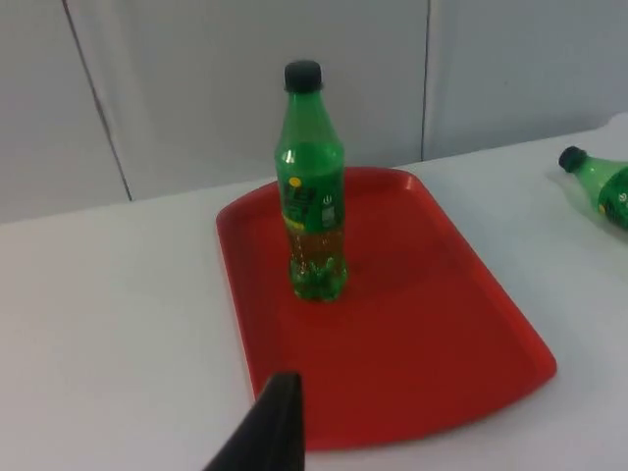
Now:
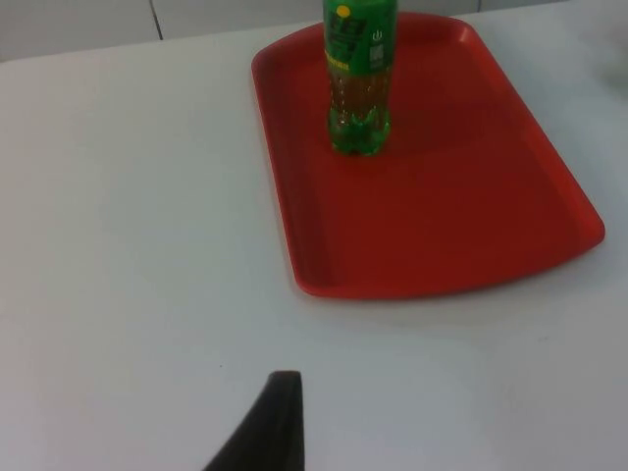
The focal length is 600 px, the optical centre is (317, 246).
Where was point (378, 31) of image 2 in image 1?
[327, 196]
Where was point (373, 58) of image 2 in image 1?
[325, 218]
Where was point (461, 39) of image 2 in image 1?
[407, 187]
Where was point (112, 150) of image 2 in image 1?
[82, 312]
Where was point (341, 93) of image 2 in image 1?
[299, 248]
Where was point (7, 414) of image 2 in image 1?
out of view
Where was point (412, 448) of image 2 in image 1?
out of view
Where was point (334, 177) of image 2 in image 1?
[298, 324]
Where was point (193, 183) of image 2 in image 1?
[162, 340]
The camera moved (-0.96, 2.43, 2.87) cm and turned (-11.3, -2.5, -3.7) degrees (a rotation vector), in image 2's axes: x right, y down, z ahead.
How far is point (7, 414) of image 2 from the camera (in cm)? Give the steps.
In image 1: out of view, so can't triangulate
Estimated depth ≈ 42.4 cm
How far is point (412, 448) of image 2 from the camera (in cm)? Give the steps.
In image 1: out of view, so can't triangulate
Estimated depth ≈ 39.6 cm
